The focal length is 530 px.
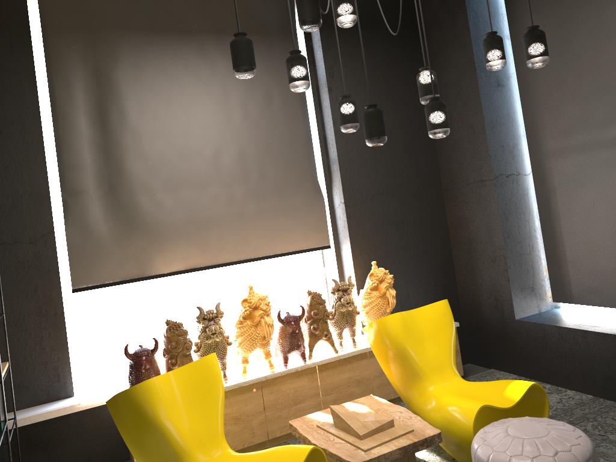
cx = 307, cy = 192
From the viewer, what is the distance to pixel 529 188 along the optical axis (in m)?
4.76

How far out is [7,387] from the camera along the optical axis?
3701 millimetres

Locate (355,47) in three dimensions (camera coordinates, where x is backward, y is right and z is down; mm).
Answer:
(-4945, 444, -1350)

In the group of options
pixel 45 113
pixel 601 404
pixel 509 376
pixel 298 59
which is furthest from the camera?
pixel 509 376

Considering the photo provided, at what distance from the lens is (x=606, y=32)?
13.1 ft

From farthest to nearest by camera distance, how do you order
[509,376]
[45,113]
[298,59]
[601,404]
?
[509,376] → [45,113] → [601,404] → [298,59]

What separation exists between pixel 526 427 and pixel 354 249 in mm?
2231

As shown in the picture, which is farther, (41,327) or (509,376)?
(509,376)

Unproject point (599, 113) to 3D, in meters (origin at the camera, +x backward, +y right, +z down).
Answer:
(-4.10, 2.25, -0.61)

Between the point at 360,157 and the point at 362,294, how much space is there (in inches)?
49.9

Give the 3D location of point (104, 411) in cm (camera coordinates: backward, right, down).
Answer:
(-394, -151, 162)

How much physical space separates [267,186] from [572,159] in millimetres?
2546

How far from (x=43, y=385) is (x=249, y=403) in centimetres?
147

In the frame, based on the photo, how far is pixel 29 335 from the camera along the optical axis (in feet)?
12.4

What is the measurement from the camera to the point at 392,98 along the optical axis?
506 centimetres

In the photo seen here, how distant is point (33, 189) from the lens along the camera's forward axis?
12.8 ft

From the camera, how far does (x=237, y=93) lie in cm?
464

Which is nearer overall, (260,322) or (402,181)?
(260,322)

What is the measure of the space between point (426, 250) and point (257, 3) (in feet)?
9.07

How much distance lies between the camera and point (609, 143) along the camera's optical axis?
13.3 ft

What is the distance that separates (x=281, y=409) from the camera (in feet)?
12.7

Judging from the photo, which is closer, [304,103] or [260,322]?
[260,322]

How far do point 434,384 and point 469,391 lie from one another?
22cm
